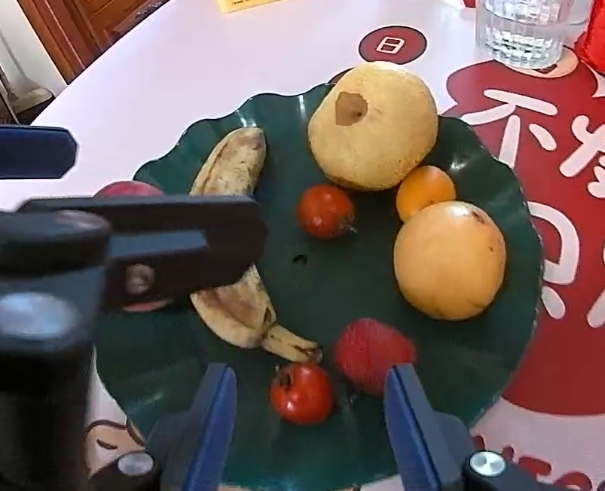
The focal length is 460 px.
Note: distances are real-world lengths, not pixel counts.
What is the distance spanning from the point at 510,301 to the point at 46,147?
20.5cm

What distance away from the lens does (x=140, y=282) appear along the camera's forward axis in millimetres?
68

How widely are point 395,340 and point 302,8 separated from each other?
0.36 m

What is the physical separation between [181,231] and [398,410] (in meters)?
0.06

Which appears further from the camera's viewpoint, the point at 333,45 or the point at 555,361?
the point at 333,45

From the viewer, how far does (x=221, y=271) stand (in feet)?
0.30

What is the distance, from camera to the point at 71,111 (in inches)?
15.59

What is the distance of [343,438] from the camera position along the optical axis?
18.7cm

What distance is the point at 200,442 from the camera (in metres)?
0.09

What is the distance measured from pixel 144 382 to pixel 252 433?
61 mm

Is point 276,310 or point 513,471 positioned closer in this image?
point 513,471

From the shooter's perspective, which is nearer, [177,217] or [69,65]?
[177,217]

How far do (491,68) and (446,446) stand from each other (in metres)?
0.32

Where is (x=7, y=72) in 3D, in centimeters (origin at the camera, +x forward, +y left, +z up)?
(115.9, 92.9, 54.9)

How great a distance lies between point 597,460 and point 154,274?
213 mm

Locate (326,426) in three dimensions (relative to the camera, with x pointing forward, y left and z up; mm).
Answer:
(195, -11, -81)

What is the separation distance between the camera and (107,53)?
0.45 metres

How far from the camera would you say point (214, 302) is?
8.19 inches

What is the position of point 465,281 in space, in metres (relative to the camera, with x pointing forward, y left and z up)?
(0.185, -0.068, -0.015)

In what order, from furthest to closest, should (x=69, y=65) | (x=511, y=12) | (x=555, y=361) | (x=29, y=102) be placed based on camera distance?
(x=29, y=102), (x=69, y=65), (x=511, y=12), (x=555, y=361)

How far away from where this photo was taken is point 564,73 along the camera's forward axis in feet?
1.01

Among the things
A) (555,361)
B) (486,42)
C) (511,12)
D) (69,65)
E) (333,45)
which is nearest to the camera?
(555,361)

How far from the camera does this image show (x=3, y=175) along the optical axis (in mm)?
132
